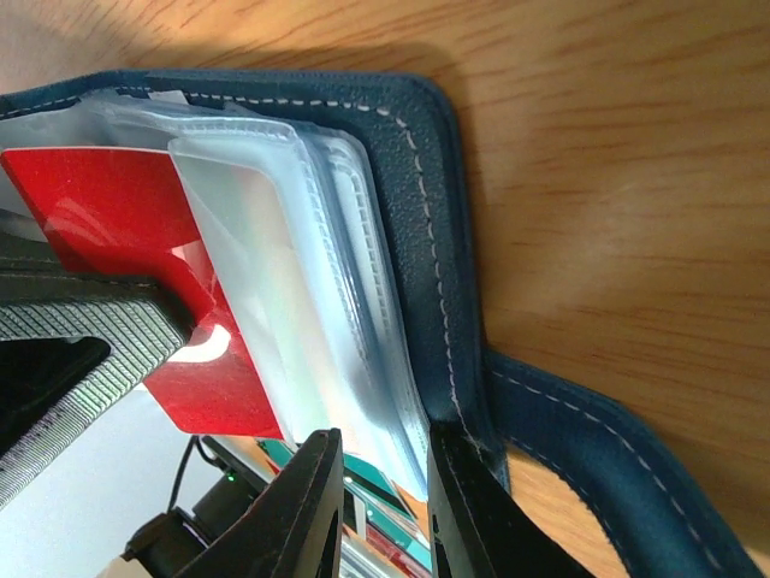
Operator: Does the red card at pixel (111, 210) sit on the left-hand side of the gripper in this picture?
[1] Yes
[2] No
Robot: 1
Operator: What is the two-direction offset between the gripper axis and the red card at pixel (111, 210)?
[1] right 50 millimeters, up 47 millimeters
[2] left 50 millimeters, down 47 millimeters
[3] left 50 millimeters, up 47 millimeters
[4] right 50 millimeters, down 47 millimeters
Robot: 3
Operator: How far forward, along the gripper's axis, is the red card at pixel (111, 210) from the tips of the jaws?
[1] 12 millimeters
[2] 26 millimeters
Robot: 1
